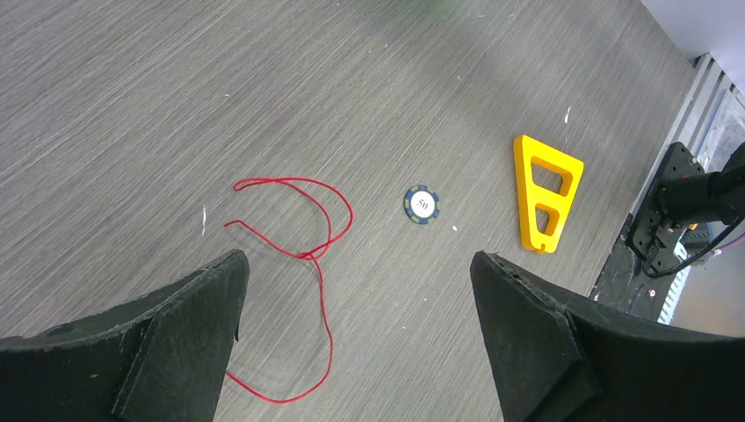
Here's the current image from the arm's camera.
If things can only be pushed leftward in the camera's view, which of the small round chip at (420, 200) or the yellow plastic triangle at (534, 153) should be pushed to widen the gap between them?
the small round chip
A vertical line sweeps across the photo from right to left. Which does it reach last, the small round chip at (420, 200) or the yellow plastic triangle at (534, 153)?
the small round chip
